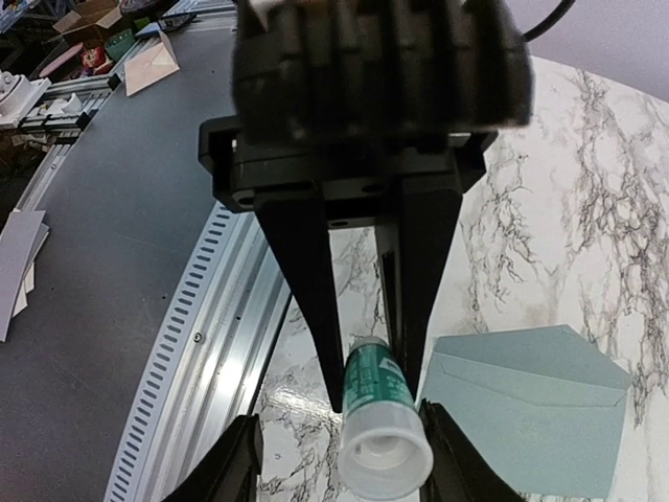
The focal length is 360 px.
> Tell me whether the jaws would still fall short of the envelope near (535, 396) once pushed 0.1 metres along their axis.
Yes.
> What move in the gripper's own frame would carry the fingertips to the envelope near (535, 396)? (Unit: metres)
right by 0.192 / down by 0.155 / forward by 0.125
